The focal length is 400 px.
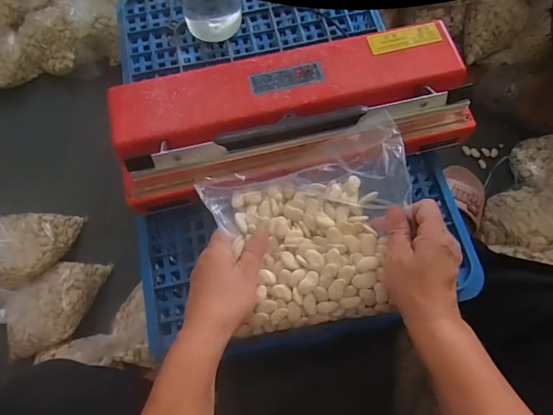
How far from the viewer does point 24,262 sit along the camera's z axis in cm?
72.1

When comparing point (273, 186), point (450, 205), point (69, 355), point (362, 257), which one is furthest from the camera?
point (69, 355)

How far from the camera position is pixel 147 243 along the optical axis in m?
0.501

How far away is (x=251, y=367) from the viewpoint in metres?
0.713

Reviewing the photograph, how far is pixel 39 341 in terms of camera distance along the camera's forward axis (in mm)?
695

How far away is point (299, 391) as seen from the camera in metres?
0.707

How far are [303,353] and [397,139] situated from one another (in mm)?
466

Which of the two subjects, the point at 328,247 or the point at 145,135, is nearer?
the point at 328,247

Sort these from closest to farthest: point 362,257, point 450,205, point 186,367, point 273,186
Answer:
point 186,367 → point 362,257 → point 273,186 → point 450,205

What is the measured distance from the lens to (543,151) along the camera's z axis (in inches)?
32.22

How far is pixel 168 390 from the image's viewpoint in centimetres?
30.9

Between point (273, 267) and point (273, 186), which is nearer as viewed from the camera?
point (273, 267)

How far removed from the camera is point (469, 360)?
0.319 meters

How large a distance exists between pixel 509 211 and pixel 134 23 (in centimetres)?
72.7

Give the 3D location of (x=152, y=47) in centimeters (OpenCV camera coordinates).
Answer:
(-19.1, -24.7, 61.5)

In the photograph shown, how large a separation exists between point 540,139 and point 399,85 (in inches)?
21.14

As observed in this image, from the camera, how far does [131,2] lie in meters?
0.648

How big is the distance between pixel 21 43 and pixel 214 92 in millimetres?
721

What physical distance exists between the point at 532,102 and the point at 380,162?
0.666 m

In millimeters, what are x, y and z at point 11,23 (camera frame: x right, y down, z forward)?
(-622, -433, 938)

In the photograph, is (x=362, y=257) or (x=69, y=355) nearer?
(x=362, y=257)

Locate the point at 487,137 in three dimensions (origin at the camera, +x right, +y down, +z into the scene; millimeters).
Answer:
(458, -151, 868)

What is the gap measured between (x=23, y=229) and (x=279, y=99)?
0.592m
